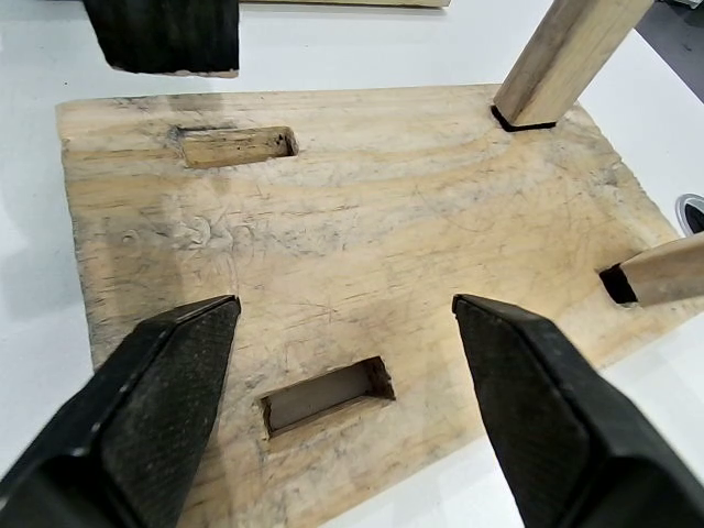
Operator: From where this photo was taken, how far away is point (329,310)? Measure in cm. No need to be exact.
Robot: About 11 cm.
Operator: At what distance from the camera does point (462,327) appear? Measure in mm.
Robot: About 96 mm.
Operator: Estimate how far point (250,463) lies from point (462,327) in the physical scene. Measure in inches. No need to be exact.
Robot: About 3 in.
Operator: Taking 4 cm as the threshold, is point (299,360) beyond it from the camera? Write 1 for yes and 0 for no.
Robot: 1
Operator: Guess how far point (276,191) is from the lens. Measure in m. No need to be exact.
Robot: About 0.12 m.
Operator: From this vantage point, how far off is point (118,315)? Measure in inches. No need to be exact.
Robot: About 4 in.
